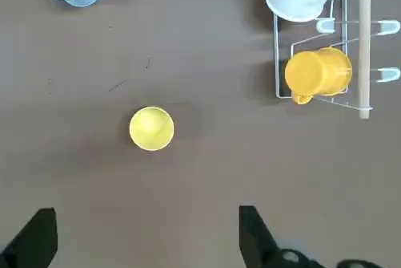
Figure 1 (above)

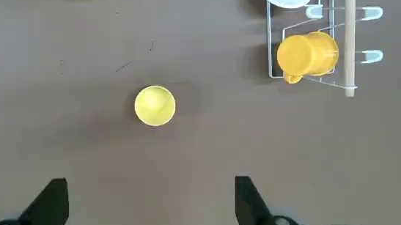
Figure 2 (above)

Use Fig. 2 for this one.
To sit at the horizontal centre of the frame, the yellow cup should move left.
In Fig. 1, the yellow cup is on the right.
